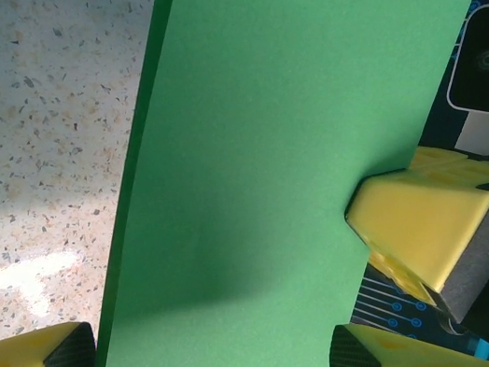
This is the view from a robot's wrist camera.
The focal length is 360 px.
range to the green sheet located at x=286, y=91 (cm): 8.8
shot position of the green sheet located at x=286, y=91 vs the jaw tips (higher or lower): higher
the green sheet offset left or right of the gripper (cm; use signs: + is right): 1.8
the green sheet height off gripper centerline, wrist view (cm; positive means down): -5.8
